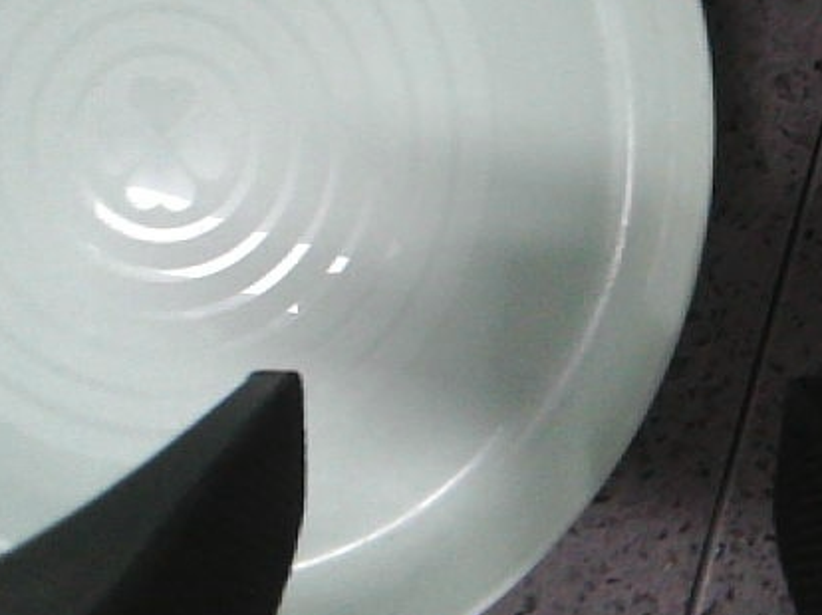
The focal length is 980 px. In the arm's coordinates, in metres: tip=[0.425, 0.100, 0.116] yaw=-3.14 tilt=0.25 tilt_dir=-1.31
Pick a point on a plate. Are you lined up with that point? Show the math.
Plate: at (316, 78)
Spot straight below the gripper: (562, 359)
Offset right in the image ≈ -0.041 m
Offset up in the image ≈ 0.043 m
Image right, in the arm's axes = (cos(yaw), sin(yaw)) = (cos(-3.14), sin(-3.14)) = (-1.000, -0.002)
Image up, in the arm's axes = (-sin(yaw), cos(yaw)) = (0.002, -1.000)
Move = offset right · image right + offset up · image up = -0.041 · (-1.000, -0.002) + 0.043 · (0.002, -1.000) = (0.041, -0.043) m
Goal = tip + move = (0.425, 0.100) + (0.041, -0.043) = (0.466, 0.057) m
Distance to move = √(0.041² + (-0.043)²) = 0.059 m
Lined up (within 0.02 m)? 0.059 ≥ 0.02, so no
